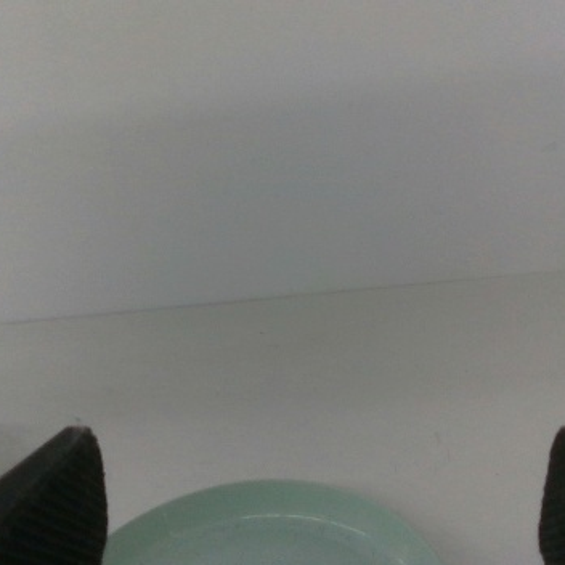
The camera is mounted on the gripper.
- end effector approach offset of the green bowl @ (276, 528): 21.6cm
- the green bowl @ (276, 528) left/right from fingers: 1.0cm to the left
